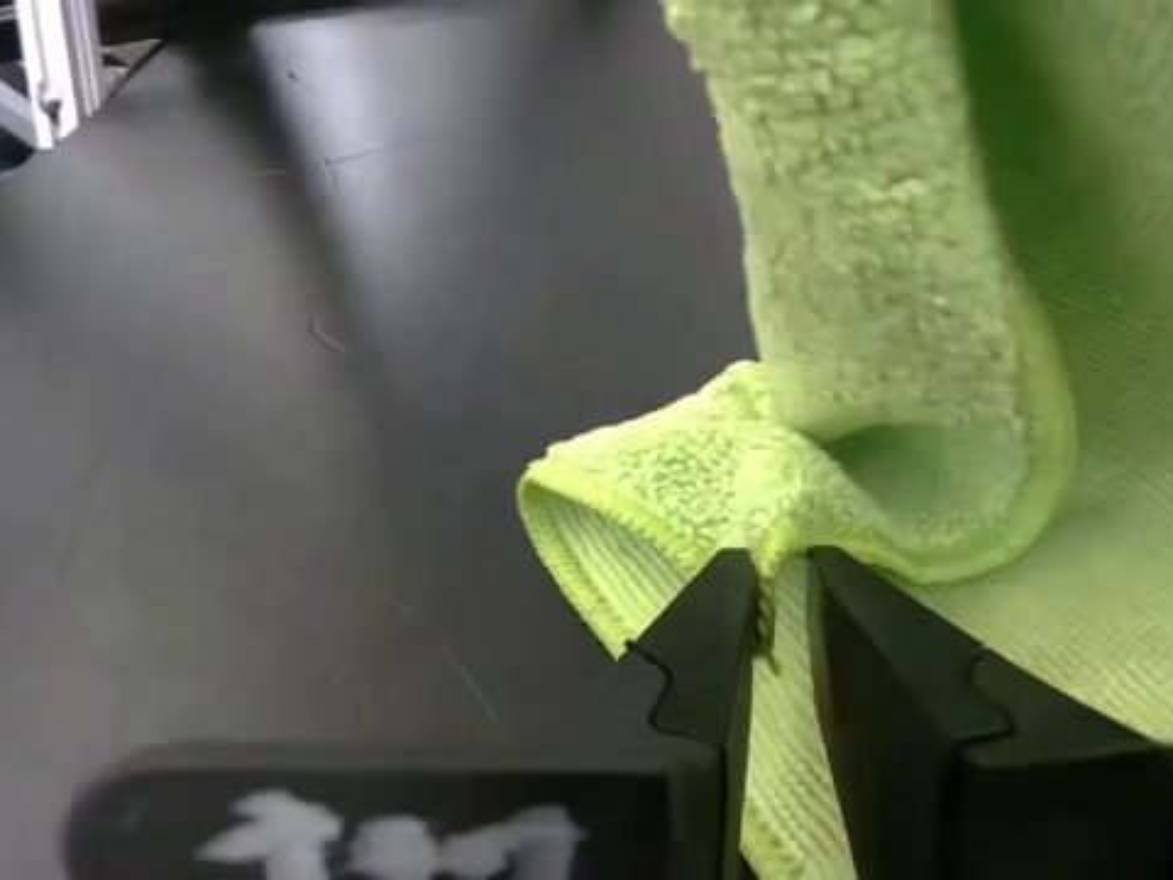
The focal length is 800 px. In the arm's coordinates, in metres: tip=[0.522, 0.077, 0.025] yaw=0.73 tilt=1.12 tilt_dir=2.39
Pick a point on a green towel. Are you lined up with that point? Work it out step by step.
Green towel: pixel (722, 490)
Going straight down, the gripper lands at: (776, 579)
Offset right in the picture ~ -0.006 m
Offset up in the picture ~ 0.011 m
Picture right, in the arm's axes = (cos(yaw), sin(yaw)) = (cos(0.73), sin(0.73)) = (0.745, 0.667)
Picture up, in the arm's axes = (-sin(yaw), cos(yaw)) = (-0.667, 0.745)
Move = offset right * picture right + offset up * picture up = -0.006 * (0.745, 0.667) + 0.011 * (-0.667, 0.745) = (-0.012, 0.004) m
Target = tip + move = (0.522, 0.077) + (-0.012, 0.004) = (0.510, 0.081) m
Distance to move = sqrt((-0.012)**2 + 0.004**2) = 0.013 m
Lined up (within 0.02 m)? 0.013 < 0.02, so yes
